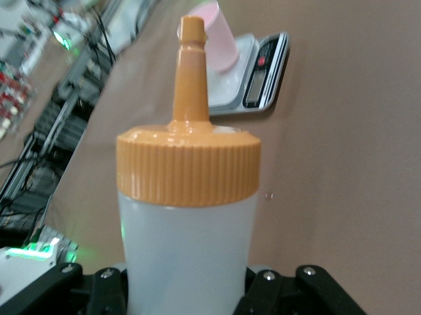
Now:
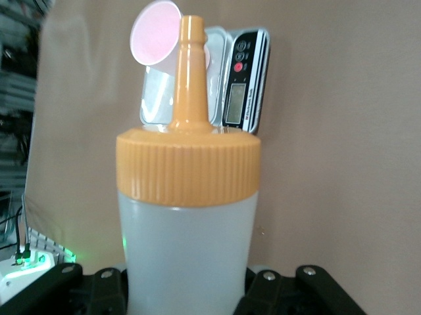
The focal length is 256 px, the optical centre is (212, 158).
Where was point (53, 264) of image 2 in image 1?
[54, 259]
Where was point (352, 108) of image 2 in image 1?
[362, 78]
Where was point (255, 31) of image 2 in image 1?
[278, 34]
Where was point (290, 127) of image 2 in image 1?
[304, 102]
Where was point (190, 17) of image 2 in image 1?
moved
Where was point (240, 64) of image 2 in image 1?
[263, 57]
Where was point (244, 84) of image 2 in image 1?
[265, 70]
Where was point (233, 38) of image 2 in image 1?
[260, 42]
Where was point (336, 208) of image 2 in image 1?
[349, 164]
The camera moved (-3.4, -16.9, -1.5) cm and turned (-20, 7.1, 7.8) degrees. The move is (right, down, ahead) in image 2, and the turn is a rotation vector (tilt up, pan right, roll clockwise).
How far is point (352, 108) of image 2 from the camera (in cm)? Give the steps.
Match in image 1: (362, 78)
Lens distortion: small
Without the rotation = (362, 78) rotated by (20, -7.1, -7.8) degrees = (327, -49)
Disparity in y = -49 - 108 = -157 px
Pixels from centre = -49 - 158 = -207 px
Depth = (focal length · move down - pixels from centre · move ahead) / disparity = (256 · (-16.9) - (-207) · (-1.5)) / (-157) = (-4326.4 - 310.5) / (-157) = -4636.9 / (-157) = 29.5 cm
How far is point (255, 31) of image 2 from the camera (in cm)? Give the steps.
Match in image 1: (278, 34)
Lens distortion: small
Without the rotation = (278, 34) rotated by (20, -7.1, -7.8) degrees = (230, -109)
Disparity in y = -109 - 31 = -140 px
Pixels from centre = -109 - 158 = -267 px
Depth = (focal length · move down - pixels from centre · move ahead) / disparity = (256 · (-16.9) - (-267) · (-1.5)) / (-140) = (-4326.4 - 400.5) / (-140) = -4726.9 / (-140) = 33.8 cm
